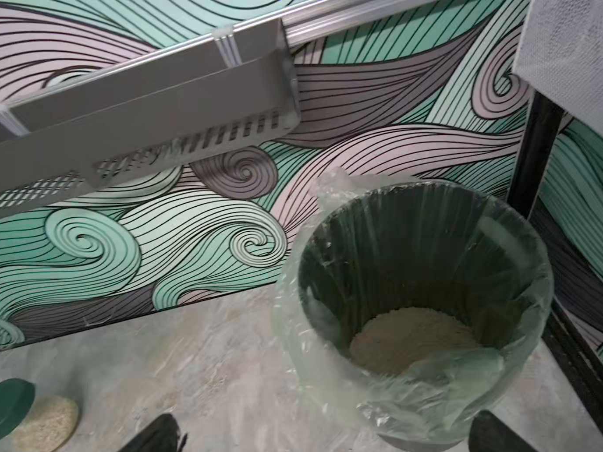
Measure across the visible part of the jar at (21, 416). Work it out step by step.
Physical size ≈ 10.6 cm
Edge pixels: (13, 449), (30, 382)
Size in pixels = √((30 − 13)² + (449 − 382)²) = 69 px
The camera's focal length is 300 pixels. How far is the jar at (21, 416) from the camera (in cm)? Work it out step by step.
Distance from the camera = focal length × physical size / size in pixels = 300 × 10.6 / 69 = 46.1 cm
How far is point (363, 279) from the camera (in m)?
0.37
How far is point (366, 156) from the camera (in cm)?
47.0
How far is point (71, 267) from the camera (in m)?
0.58
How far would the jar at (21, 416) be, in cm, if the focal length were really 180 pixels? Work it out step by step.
Distance from the camera = focal length × physical size / size in pixels = 180 × 10.6 / 69 = 27.7 cm
